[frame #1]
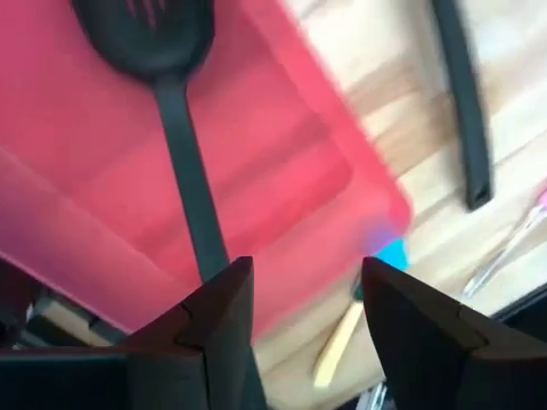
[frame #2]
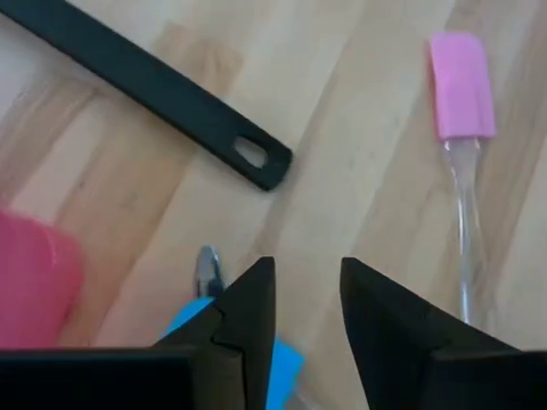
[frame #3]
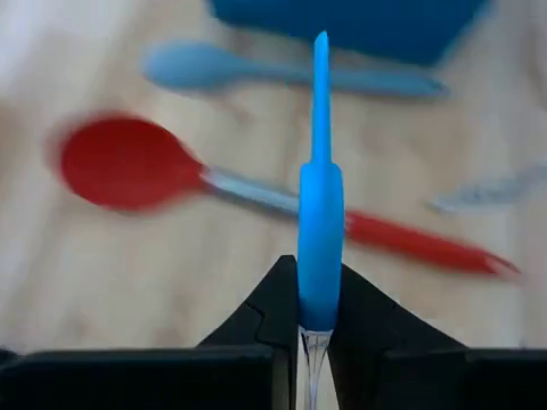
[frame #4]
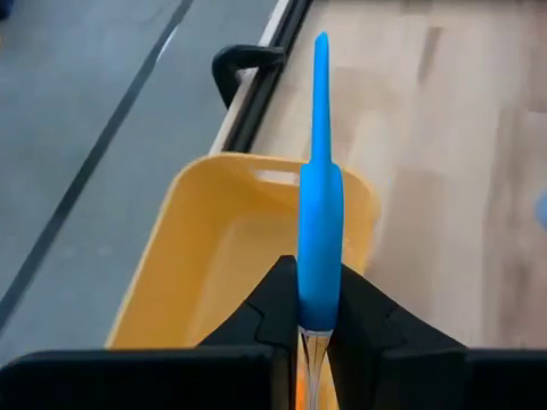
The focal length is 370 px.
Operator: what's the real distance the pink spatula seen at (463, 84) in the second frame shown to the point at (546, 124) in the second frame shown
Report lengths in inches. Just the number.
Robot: 2.2
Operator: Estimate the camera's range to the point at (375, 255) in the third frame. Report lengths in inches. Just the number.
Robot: 11.0
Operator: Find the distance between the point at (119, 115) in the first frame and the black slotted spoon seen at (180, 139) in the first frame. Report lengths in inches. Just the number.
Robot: 2.5
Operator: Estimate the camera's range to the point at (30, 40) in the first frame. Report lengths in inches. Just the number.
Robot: 8.1
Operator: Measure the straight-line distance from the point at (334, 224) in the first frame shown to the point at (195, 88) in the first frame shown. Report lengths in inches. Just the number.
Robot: 6.1
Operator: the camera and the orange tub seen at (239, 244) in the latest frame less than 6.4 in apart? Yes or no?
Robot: no
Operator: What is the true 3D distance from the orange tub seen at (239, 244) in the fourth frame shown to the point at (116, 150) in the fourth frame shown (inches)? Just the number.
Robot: 59.7
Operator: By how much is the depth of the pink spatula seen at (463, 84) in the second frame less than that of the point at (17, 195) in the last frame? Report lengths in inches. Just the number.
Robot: 57.4
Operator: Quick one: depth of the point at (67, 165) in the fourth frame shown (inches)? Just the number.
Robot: 65.8
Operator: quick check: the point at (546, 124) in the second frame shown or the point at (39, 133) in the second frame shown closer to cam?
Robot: point at (39, 133) in the second frame shown
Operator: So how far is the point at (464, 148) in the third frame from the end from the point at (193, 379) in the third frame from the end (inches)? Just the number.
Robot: 8.0
